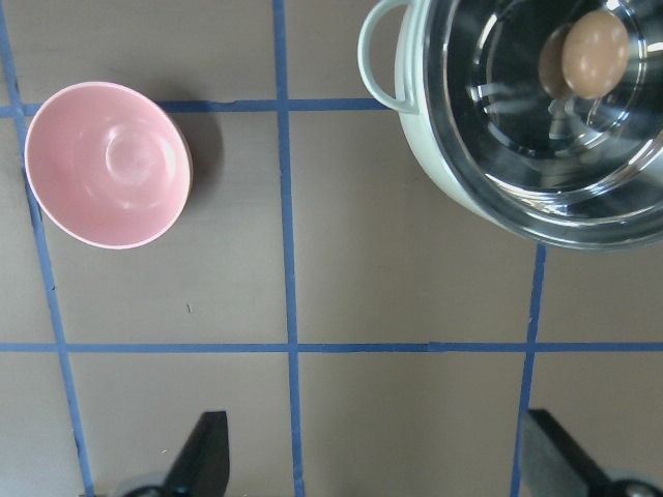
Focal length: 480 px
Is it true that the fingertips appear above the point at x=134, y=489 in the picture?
Yes.
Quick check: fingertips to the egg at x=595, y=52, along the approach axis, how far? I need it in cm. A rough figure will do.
19 cm in the pointing direction.
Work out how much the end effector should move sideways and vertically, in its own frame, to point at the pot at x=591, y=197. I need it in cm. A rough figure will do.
Aligning the claw with the pot at x=591, y=197 in the gripper's own frame takes 18 cm to the right and 8 cm up.
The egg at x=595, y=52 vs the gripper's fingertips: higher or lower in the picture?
In the picture, the egg at x=595, y=52 appears higher than the gripper's fingertips.
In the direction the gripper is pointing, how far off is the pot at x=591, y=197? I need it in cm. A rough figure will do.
20 cm in the pointing direction.
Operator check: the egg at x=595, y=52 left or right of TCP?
Right, judging by the image.
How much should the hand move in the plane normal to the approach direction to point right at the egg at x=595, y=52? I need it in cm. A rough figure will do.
Go 17 cm to the right and 18 cm up.
